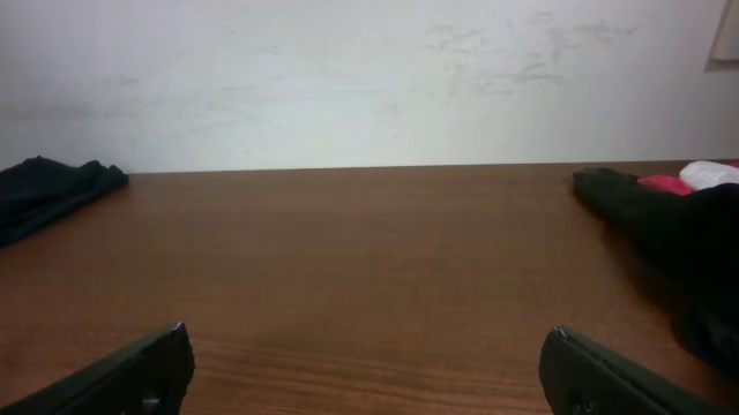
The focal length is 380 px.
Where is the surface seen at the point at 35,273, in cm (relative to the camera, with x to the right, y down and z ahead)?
(-40.2, 8.3, 45.1)

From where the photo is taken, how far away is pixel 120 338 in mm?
344

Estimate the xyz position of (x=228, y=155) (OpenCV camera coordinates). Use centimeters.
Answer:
(-25.3, -9.3, 68.4)

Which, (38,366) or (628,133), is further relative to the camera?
(628,133)

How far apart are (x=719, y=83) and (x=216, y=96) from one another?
749 millimetres

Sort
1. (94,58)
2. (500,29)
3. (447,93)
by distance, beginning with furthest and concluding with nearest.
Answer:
(94,58) > (447,93) > (500,29)

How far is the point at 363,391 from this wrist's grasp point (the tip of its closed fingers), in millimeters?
205

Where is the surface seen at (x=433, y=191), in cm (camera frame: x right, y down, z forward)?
(9.7, -2.0, 54.1)

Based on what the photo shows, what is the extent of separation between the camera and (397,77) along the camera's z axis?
575mm

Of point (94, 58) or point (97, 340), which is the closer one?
point (97, 340)

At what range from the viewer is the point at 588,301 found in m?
0.328

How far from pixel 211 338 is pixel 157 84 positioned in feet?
1.647

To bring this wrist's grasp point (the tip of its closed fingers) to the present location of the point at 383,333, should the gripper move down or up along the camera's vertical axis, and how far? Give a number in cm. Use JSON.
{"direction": "down", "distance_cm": 7.4}

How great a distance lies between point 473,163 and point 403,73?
0.185 m

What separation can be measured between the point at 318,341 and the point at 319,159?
1.298ft

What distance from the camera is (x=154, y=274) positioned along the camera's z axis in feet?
1.404

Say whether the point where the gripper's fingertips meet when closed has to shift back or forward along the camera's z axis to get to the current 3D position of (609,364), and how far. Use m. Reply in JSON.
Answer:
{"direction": "back", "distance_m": 0.024}

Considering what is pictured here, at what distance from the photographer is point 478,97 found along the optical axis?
22.37 inches

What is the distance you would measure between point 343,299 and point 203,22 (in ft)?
1.619

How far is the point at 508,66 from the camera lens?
542mm

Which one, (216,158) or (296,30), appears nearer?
(296,30)

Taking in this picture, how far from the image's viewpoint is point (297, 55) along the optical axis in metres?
0.582

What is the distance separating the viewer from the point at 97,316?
37.3 centimetres

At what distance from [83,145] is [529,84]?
0.814 m

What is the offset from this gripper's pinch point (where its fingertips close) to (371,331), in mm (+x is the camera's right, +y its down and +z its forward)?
(5, 74, 229)

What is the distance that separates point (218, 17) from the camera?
574 mm

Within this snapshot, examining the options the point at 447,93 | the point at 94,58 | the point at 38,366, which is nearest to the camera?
the point at 38,366
